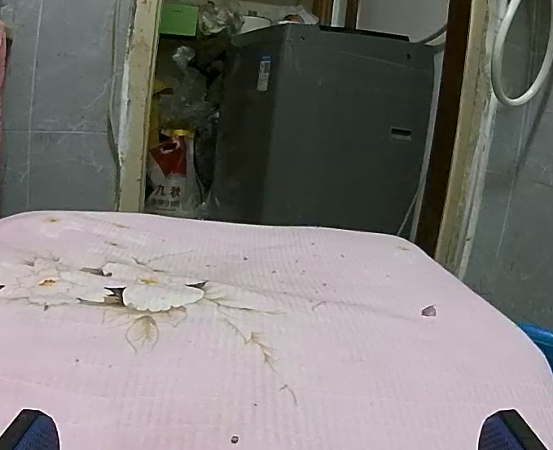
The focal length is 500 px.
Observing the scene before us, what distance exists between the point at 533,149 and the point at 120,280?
0.975 m

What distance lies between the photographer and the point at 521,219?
1.027m

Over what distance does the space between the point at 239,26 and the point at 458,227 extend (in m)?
1.326

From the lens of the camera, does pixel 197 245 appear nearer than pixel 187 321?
No

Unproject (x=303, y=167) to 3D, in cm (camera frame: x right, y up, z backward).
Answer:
(7.0, 15.0, -130.0)

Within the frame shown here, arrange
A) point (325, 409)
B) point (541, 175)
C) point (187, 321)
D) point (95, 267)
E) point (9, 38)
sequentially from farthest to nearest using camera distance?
1. point (541, 175)
2. point (9, 38)
3. point (95, 267)
4. point (187, 321)
5. point (325, 409)

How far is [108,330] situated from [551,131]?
1.007 m

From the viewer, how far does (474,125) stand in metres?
1.022

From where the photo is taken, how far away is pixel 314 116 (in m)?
1.273

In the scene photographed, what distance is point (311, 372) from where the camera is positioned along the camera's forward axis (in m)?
0.232

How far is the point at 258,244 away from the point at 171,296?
0.554 feet

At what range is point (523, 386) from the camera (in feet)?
0.801

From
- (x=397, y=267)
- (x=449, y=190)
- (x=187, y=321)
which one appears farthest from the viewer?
(x=449, y=190)

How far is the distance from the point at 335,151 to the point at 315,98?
0.154 m

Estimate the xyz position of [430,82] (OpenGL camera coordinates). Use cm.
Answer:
(45.2, 42.5, -138.7)

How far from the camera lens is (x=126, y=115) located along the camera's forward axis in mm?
809

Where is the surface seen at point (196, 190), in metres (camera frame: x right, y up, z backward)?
(-0.291, 0.129, -1.815)

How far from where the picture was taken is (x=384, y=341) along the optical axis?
27.0 cm

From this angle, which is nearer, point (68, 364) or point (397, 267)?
point (68, 364)

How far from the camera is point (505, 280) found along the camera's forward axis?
1.067 meters

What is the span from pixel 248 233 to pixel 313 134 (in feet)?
2.775

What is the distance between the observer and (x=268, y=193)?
4.223 feet

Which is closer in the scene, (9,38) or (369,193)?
(9,38)
